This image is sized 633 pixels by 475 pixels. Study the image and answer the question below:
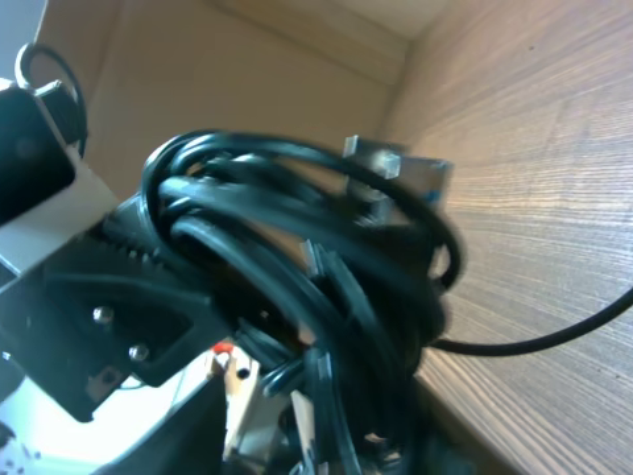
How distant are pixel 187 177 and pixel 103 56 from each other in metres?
0.95

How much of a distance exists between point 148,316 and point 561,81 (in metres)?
0.38

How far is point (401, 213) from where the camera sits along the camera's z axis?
102 millimetres

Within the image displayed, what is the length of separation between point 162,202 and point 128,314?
59mm

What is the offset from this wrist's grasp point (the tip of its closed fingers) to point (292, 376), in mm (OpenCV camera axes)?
(-6, 3, 22)

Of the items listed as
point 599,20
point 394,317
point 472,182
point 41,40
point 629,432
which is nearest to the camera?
point 394,317

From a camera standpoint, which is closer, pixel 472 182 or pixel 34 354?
pixel 34 354

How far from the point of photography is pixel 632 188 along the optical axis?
25.7 cm

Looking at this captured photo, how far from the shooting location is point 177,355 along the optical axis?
0.15 m

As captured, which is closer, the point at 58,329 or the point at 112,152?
the point at 58,329

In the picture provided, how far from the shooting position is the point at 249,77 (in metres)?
0.90

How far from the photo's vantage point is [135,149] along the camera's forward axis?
0.91m

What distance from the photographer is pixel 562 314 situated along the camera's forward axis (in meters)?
0.27

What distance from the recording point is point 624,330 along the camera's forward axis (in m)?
0.23

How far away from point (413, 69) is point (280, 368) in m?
0.82

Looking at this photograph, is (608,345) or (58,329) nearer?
(58,329)

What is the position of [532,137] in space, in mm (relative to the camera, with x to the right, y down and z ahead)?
(189, -87, 373)

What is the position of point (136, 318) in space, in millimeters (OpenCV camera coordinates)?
(-65, 29, 153)

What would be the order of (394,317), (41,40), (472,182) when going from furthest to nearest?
(41,40) → (472,182) → (394,317)

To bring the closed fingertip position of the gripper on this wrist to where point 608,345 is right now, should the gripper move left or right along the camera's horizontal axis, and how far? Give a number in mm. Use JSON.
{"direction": "right", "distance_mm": 162}

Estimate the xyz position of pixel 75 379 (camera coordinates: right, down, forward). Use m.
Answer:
(-0.097, 0.057, 0.171)

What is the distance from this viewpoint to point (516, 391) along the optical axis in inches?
11.35

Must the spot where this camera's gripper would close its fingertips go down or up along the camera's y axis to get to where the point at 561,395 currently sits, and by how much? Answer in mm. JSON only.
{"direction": "down", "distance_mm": 59}

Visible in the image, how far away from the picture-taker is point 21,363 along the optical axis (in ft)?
0.52

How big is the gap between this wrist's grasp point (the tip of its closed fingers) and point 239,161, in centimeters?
5.7

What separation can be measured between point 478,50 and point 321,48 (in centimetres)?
42.1
